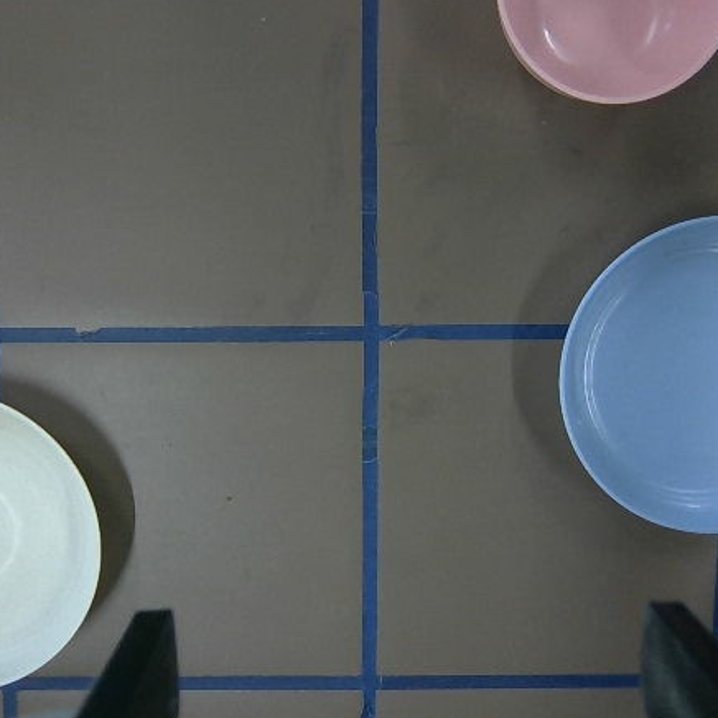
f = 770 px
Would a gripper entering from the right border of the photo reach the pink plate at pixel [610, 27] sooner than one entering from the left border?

Yes

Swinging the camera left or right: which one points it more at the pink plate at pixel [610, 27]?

Right

